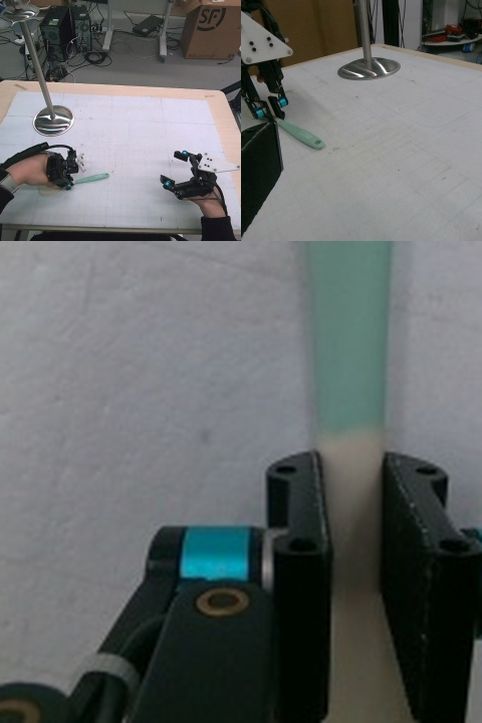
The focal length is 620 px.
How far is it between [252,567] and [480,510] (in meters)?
0.051

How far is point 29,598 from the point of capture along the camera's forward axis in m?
0.117

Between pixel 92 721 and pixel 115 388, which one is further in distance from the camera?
pixel 115 388

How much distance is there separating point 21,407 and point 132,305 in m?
0.026

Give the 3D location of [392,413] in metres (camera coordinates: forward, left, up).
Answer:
(0.102, -0.025, 0.011)

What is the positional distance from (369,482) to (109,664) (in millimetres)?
48

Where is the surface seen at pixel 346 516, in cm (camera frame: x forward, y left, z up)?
(9.4, -1.6, -0.5)

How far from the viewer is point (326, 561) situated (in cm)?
7.0

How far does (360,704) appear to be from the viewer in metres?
0.099

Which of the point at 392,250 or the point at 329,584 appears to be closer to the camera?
the point at 329,584

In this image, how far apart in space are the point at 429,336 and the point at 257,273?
3.1 cm

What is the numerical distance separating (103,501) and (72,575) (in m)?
0.015

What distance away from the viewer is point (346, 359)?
0.341 ft

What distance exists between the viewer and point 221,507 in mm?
110

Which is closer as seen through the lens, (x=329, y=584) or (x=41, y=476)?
(x=329, y=584)

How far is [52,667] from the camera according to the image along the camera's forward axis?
0.389 feet

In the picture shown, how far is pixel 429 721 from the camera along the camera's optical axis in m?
0.071

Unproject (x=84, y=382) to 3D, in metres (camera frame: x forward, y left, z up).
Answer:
(0.109, 0.027, 0.017)

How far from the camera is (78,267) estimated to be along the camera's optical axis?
10.6cm

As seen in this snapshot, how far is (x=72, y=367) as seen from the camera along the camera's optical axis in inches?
4.28

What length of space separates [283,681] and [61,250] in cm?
7.8
